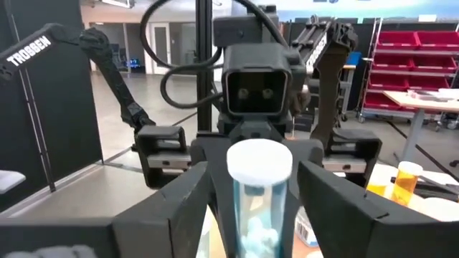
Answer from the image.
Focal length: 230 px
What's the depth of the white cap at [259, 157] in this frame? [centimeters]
9.3 cm
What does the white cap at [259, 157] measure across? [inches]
1.0 in
